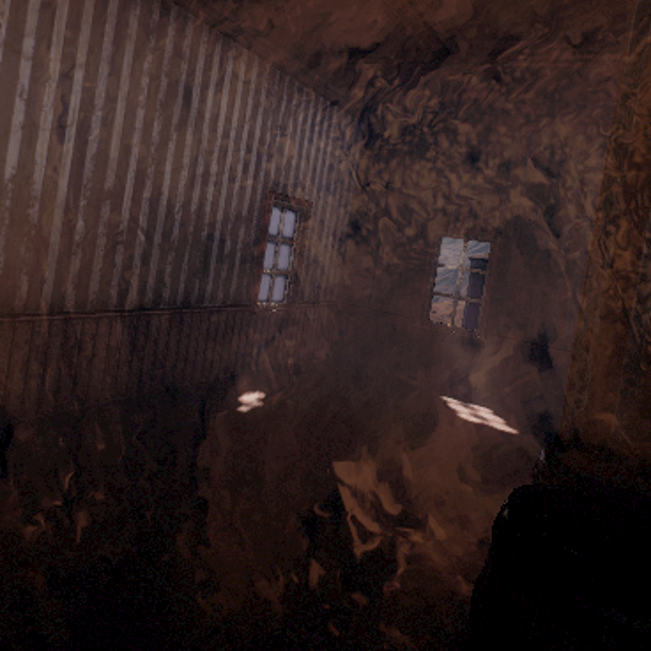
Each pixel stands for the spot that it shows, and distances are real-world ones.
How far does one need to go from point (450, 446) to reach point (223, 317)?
2862mm

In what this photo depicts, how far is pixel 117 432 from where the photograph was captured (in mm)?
4720

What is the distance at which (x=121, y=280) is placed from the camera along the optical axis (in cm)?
520

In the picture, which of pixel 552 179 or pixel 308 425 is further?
pixel 552 179

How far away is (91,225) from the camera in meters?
4.76

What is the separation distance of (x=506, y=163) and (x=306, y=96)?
2.99 metres

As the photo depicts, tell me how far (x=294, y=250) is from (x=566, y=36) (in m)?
4.22

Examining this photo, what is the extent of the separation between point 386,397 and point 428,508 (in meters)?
2.94

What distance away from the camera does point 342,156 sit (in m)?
8.37

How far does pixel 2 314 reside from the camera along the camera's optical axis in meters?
4.28

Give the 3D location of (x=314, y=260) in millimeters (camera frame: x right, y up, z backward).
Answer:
(-171, 982, -8286)

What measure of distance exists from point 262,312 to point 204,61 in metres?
3.04

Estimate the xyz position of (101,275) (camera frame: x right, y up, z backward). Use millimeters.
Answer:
(-1980, 465, -4989)

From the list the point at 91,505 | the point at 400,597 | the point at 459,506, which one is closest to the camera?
the point at 400,597

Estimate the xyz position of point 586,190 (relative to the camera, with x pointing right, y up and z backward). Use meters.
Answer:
(3.48, 1.83, -7.39)

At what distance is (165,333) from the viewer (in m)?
5.82

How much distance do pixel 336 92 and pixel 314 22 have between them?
2.33 m

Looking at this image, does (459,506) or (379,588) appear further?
(459,506)

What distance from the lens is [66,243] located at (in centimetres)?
459

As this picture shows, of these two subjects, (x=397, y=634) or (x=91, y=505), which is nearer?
(x=397, y=634)

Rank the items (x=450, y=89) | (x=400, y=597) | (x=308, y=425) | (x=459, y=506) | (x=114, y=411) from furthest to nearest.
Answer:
(x=450, y=89) → (x=308, y=425) → (x=114, y=411) → (x=459, y=506) → (x=400, y=597)

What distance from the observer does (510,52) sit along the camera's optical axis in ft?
17.6

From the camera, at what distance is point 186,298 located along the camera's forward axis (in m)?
6.04
